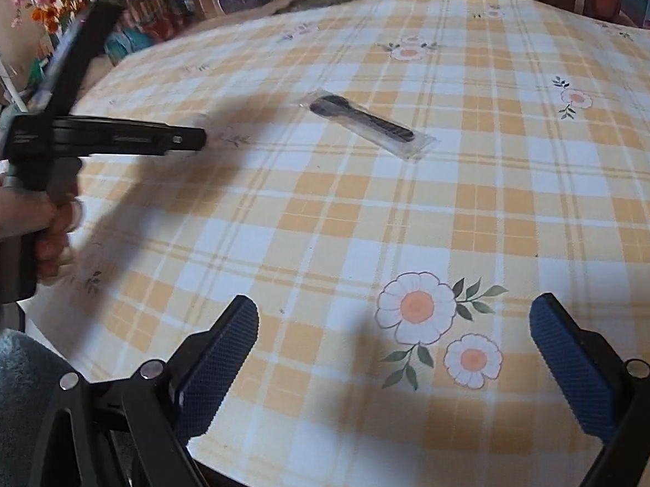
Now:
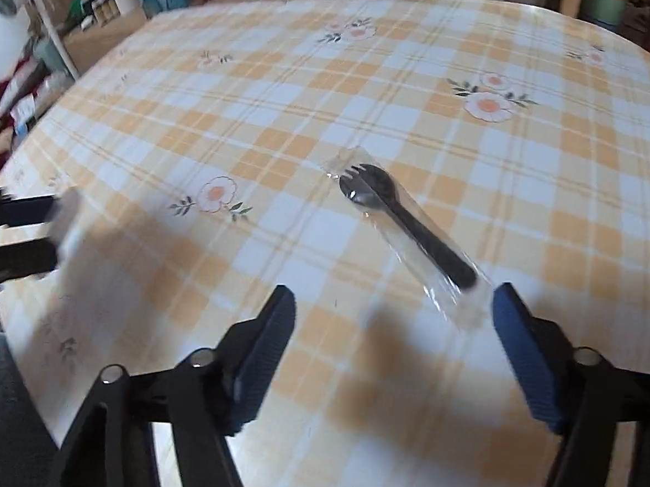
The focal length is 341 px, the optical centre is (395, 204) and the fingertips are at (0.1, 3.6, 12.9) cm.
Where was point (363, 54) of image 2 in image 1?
[312, 42]
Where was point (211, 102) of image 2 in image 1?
[200, 93]
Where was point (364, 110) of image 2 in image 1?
[319, 71]
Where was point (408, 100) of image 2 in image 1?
[350, 59]
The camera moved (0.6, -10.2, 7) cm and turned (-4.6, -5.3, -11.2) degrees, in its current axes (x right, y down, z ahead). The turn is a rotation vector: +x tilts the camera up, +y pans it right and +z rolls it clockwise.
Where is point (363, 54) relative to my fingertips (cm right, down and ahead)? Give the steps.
In image 1: (312, 42)
Lens distortion: too large to triangulate
Estimated depth ≈ 30.1 cm
Right of the camera ≈ -3.1 cm
Down from the camera ≈ -14.3 cm
Offset = (right, down, depth) - fingertips = (-3.1, -14.3, 30.1) - (0.1, 3.6, 12.9) = (-3.2, -17.9, 17.2) cm
Between the fingers? no
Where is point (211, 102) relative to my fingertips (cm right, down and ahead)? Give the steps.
In image 1: (200, 93)
Lens distortion: too large to triangulate
Estimated depth ≈ 27.3 cm
Right of the camera ≈ -17.1 cm
Down from the camera ≈ -9.4 cm
Offset = (right, down, depth) - fingertips = (-17.1, -9.4, 27.3) - (0.1, 3.6, 12.9) = (-17.2, -13.0, 14.4) cm
Between the fingers? no
